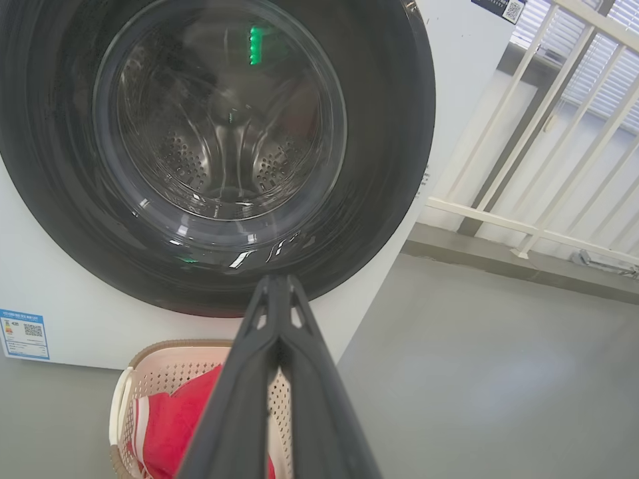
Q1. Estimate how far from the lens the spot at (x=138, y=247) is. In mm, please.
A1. 411

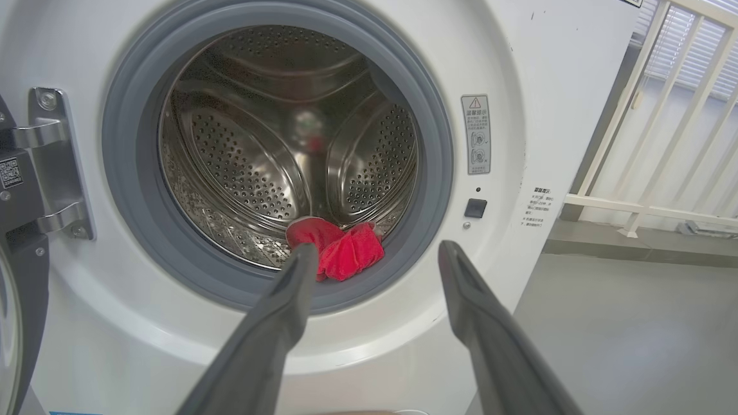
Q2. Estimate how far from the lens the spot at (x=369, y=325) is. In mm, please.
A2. 409

